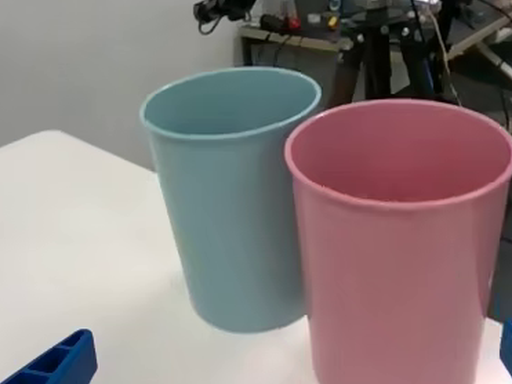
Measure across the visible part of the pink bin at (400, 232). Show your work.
True span: about 14.0 cm
Edges: (304, 274), (497, 248)
Apparent span = sqrt((497 - 304)^2 + (274 - 248)^2) = 195 px
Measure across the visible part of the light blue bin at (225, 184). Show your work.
True span: about 26.1 cm
Edges: (214, 325), (232, 69)
Apparent span = sqrt((232 - 214)^2 + (325 - 69)^2) = 257 px
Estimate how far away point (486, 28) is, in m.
1.80
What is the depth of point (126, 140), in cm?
175.5
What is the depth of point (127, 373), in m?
0.51
